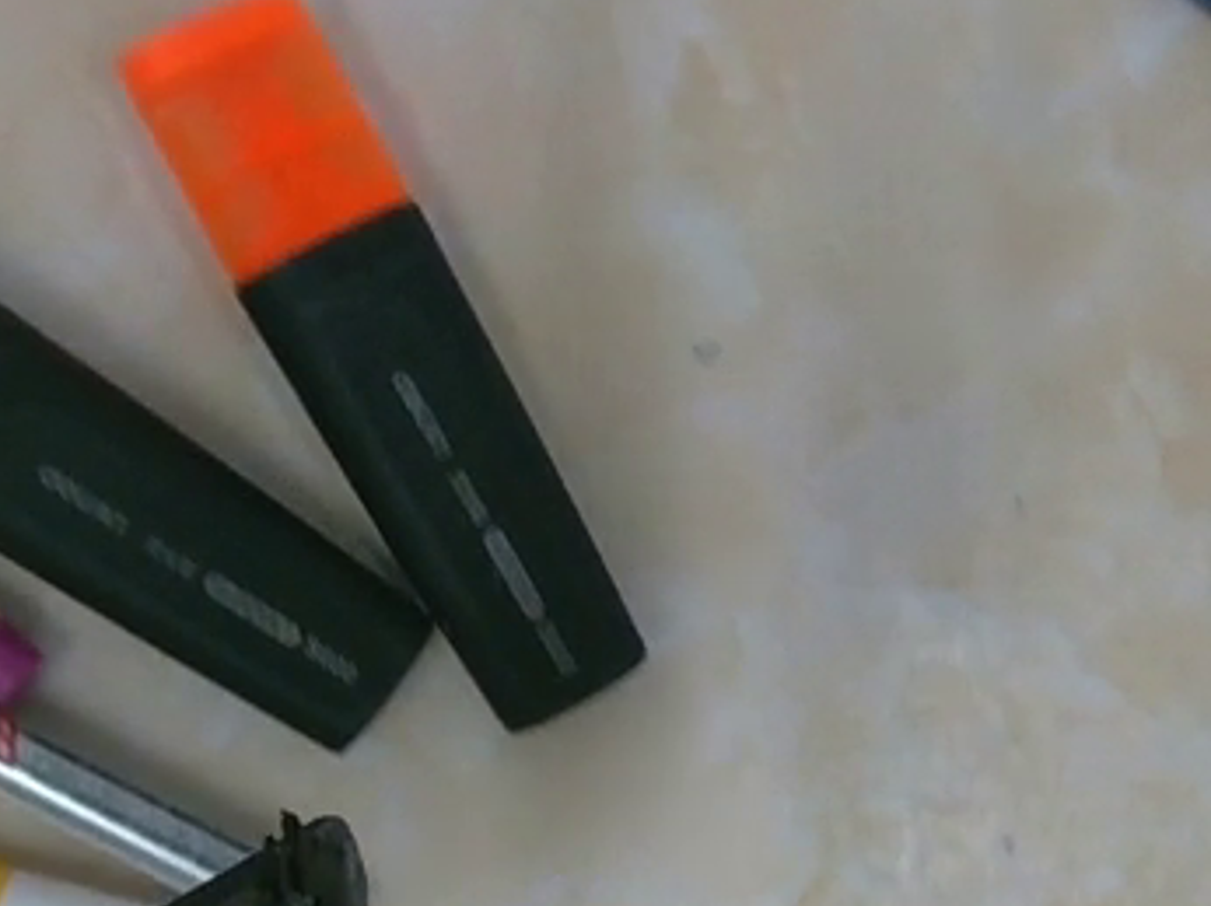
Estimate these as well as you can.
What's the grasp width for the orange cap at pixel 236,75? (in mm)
I'd say 25 millimeters.

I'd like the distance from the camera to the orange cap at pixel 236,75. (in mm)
Around 197 millimeters.

